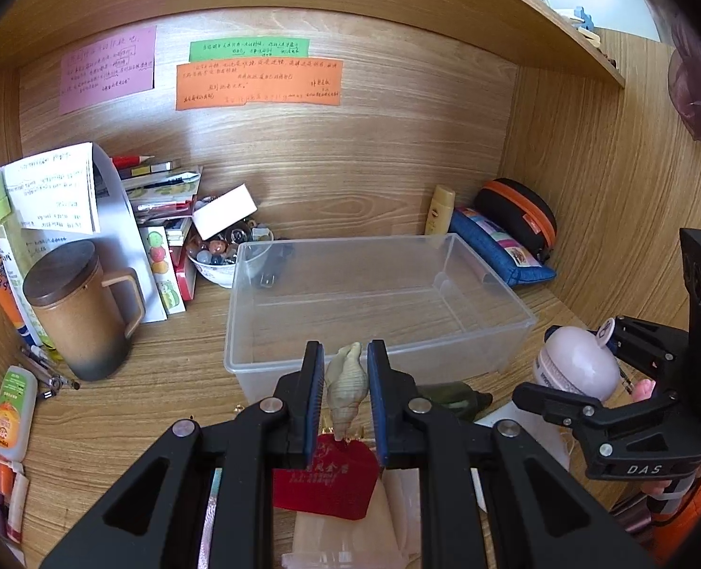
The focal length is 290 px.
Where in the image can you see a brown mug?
(82, 316)

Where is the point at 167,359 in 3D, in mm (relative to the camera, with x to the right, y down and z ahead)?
(-183, 76, 243)

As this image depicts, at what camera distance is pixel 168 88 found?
236 mm

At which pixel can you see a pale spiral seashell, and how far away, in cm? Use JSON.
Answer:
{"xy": [345, 387], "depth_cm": 11.5}

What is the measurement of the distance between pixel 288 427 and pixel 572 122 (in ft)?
1.65

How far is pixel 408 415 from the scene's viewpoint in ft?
0.24

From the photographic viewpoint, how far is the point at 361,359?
0.14m

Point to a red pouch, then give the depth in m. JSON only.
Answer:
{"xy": [329, 482], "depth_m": 0.131}

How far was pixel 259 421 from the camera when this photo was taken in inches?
2.64

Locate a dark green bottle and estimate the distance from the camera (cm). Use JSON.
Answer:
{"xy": [452, 394], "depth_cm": 20.0}

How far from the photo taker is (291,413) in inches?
2.96

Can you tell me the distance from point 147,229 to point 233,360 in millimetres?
170

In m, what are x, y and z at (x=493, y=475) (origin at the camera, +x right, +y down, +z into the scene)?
(0.036, 0.048, 0.054)

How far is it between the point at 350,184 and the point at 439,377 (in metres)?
0.29

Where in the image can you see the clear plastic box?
(447,354)

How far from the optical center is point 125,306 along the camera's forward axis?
22.8cm

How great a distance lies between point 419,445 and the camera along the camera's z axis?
0.216 feet

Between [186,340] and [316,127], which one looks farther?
[316,127]

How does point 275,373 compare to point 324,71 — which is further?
point 324,71

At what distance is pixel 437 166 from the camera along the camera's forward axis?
43.3 centimetres

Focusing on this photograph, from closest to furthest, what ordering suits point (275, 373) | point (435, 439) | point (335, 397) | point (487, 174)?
point (435, 439) < point (335, 397) < point (275, 373) < point (487, 174)

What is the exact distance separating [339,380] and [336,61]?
0.36 m
